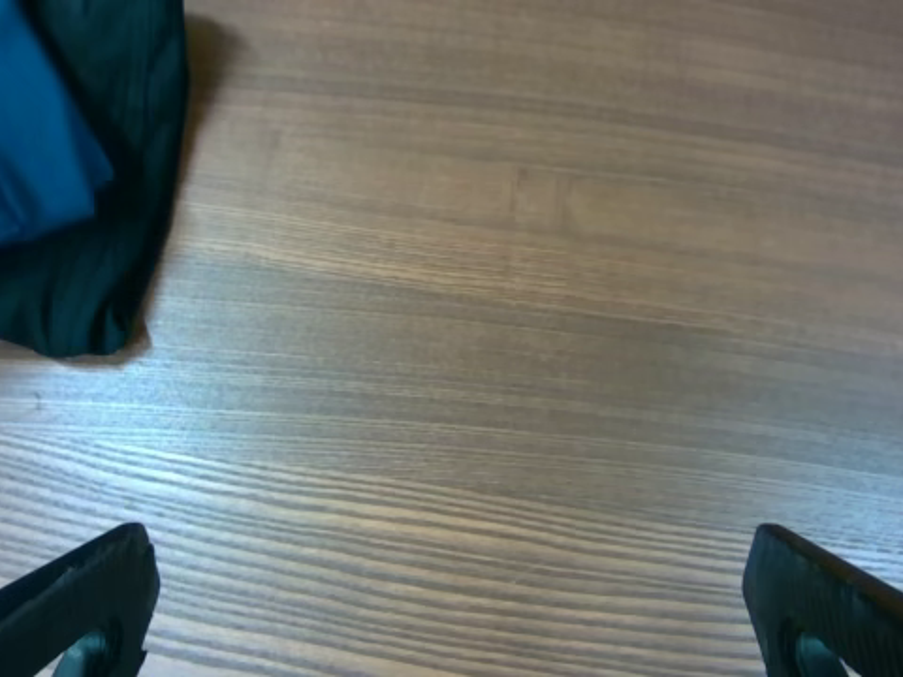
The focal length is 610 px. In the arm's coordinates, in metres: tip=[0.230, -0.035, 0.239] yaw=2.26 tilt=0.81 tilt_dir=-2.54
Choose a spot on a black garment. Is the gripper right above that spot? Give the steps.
Black garment: at (117, 207)
Going straight down, the gripper lands at: (410, 560)
Gap right in the image ≈ -0.175 m
Gap up in the image ≈ 0.189 m
Image right, in the arm's axes = (cos(yaw), sin(yaw)) = (cos(2.26), sin(2.26)) = (-0.636, 0.772)
Image up, in the arm's axes = (-sin(yaw), cos(yaw)) = (-0.772, -0.636)
Move = gap right × image right + gap up × image up = -0.175 × (-0.636, 0.772) + 0.189 × (-0.772, -0.636) = (-0.035, -0.255) m
Goal = tip + move = (0.230, -0.035) + (-0.035, -0.255) = (0.195, -0.290) m
Distance to move = √((-0.035)² + (-0.255)²) = 0.257 m
Lined up (within 0.02 m)? 0.257 ≥ 0.02, so no
